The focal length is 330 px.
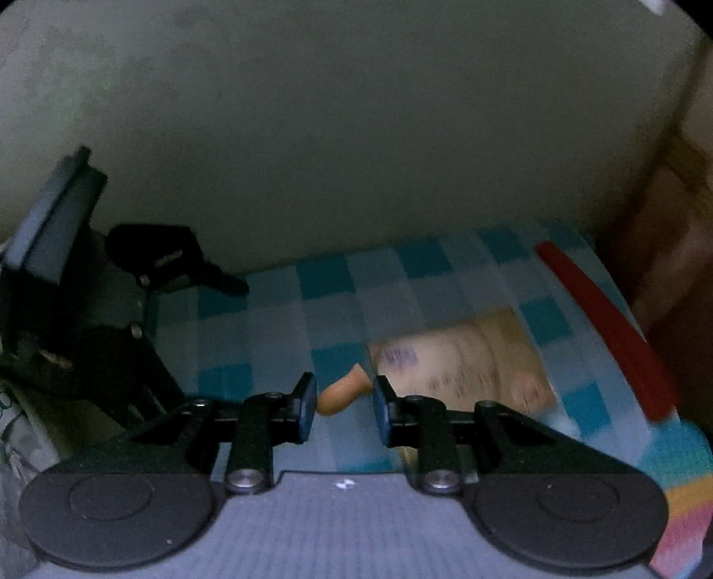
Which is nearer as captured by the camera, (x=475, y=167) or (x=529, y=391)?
(x=529, y=391)

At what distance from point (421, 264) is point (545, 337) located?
163 millimetres

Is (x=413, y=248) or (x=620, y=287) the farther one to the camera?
(x=620, y=287)

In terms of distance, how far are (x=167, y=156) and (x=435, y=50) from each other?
0.738 ft

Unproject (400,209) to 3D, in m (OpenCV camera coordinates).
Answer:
(0.054, -0.099, 0.328)

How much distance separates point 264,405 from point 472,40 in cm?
28.1

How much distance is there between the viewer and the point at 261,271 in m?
0.36

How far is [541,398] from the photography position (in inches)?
8.53

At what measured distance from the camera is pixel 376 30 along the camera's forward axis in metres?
0.17

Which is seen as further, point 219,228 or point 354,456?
point 219,228

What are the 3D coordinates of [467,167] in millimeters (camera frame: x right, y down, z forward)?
(121, -139, 297)

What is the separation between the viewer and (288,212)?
30.2 cm

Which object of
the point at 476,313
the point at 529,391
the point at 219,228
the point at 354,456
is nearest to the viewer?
the point at 529,391

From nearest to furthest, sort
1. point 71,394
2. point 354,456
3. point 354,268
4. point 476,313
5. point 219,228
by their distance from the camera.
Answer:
1. point 71,394
2. point 354,456
3. point 219,228
4. point 476,313
5. point 354,268

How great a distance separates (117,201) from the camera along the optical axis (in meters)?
0.24

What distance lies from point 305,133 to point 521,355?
0.24 meters

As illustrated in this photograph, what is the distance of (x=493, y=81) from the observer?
216 millimetres

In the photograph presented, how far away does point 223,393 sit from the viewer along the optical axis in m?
0.28

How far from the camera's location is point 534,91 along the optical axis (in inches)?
8.87

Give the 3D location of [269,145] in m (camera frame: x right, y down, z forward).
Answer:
(-0.062, -0.128, 0.238)

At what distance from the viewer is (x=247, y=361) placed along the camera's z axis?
30.1 centimetres

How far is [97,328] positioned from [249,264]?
0.680 ft

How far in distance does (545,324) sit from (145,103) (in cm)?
42.9
